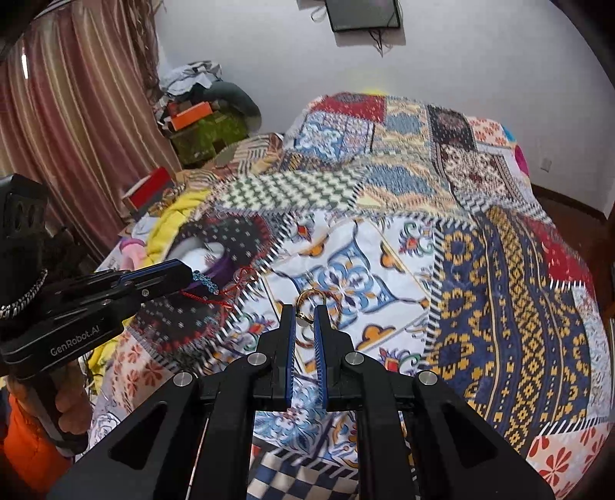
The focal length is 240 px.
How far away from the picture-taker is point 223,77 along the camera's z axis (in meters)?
1.392

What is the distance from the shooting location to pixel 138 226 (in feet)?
2.545

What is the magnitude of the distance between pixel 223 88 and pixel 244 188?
1.397m

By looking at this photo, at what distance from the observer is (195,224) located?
1.295 ft

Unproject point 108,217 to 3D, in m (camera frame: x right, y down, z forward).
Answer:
(-1.361, -0.263, 1.277)

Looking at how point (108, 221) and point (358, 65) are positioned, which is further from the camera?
point (108, 221)

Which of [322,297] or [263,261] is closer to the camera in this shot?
[322,297]

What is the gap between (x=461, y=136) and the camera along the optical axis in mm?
510

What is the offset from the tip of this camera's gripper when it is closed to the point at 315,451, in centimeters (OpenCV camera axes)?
(1.1, 11.3, 0.5)

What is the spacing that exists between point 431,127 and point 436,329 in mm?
619

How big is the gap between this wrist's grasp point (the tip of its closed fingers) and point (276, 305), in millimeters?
127

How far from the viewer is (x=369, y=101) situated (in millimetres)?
655

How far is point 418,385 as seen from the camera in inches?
2.43

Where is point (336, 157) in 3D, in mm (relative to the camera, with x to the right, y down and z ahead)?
(97, -257, 586)

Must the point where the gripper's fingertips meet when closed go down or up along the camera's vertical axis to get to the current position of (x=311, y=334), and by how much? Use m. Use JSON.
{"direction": "down", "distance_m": 0.040}

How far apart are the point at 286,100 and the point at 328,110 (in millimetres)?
1025

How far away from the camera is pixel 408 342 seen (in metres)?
0.193

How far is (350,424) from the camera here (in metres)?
0.151

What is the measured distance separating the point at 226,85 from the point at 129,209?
104.2 cm

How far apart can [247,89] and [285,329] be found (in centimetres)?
187.8

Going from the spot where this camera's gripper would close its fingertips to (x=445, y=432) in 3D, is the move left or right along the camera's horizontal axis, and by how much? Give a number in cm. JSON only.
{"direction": "right", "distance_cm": 3.8}

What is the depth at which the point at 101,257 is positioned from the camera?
4.261 feet

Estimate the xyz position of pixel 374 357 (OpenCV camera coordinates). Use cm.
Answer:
(6.8, 9.3, 19.4)

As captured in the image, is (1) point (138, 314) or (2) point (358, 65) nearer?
(1) point (138, 314)

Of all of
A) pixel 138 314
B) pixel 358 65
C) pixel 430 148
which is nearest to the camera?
pixel 138 314

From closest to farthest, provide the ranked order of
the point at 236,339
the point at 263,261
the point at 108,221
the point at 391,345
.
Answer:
the point at 391,345, the point at 236,339, the point at 263,261, the point at 108,221

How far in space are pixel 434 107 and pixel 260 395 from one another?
2.867ft
